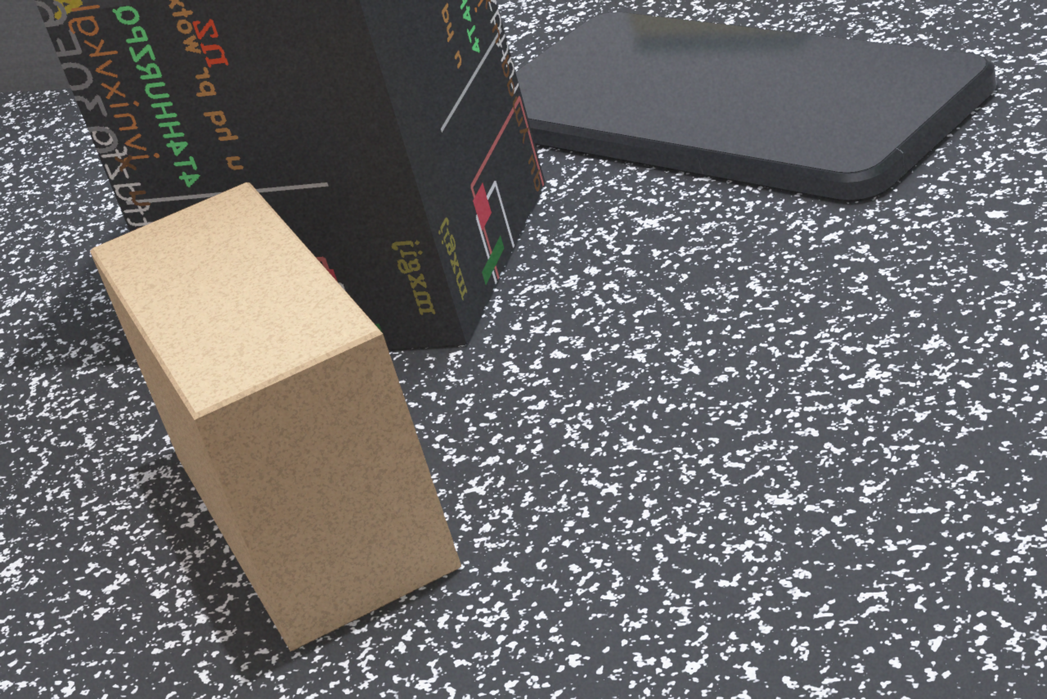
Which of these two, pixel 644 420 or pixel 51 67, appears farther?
pixel 51 67

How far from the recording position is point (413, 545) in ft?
1.25

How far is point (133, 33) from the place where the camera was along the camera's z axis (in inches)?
17.00

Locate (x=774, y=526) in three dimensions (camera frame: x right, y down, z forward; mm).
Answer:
(50, 35, 376)

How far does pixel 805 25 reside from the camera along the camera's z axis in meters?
0.56

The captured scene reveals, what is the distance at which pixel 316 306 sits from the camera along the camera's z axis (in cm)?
37.1

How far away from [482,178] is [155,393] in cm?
10.4

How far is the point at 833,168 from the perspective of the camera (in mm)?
472

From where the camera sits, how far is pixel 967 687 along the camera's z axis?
1.074 feet

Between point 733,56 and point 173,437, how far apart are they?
0.20 metres

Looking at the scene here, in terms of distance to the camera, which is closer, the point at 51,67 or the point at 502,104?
the point at 502,104

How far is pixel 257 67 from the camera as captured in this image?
0.43m

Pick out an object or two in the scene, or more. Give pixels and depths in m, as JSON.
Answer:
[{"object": "phone", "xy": [750, 101], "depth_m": 0.513}]

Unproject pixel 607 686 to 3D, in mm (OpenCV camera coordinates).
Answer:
(15, 62, 349)

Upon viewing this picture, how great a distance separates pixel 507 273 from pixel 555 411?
0.219 feet

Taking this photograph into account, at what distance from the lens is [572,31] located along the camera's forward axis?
581 mm

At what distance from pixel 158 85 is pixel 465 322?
0.300ft

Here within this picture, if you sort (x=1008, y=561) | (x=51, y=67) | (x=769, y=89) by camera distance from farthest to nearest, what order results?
(x=51, y=67)
(x=769, y=89)
(x=1008, y=561)
